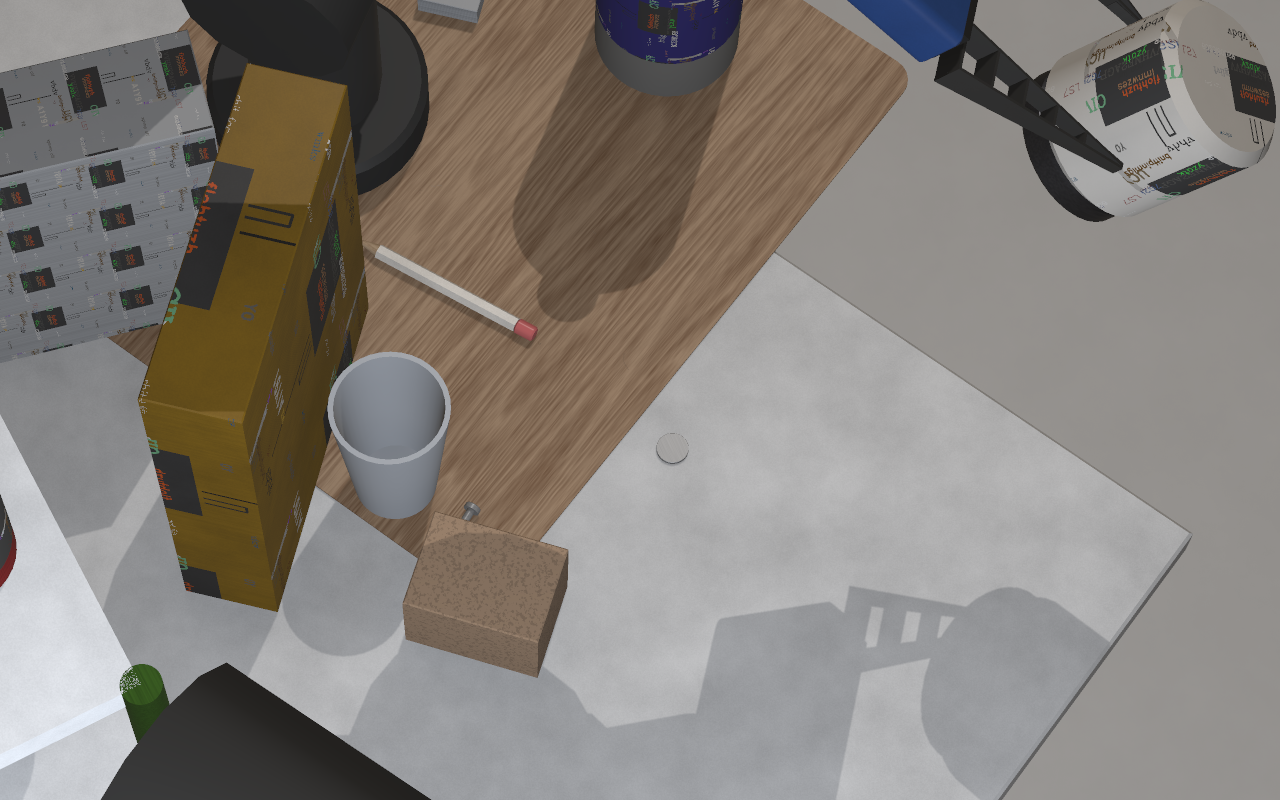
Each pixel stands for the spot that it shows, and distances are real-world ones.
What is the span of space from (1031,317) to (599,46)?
2.839 feet

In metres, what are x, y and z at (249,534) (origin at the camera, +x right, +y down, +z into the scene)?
(-0.208, 0.072, 1.850)

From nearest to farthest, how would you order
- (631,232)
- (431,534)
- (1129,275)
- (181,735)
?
1. (181,735)
2. (431,534)
3. (631,232)
4. (1129,275)

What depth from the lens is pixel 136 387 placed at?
2.010 metres

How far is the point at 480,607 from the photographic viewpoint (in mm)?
1897

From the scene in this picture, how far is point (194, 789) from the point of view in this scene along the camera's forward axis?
1.334 meters

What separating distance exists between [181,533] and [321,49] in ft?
0.900

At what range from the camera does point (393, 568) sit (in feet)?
6.461

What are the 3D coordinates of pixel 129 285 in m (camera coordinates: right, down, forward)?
(-0.290, -0.065, 1.969)

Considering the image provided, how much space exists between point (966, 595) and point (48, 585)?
0.634m

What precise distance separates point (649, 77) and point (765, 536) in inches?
11.59

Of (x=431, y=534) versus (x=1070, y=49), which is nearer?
(x=431, y=534)

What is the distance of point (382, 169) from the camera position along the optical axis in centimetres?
204.6

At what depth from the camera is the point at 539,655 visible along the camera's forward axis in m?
1.918

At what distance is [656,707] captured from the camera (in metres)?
1.941

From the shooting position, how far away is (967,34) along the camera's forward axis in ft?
5.378

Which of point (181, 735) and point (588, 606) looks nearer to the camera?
point (181, 735)
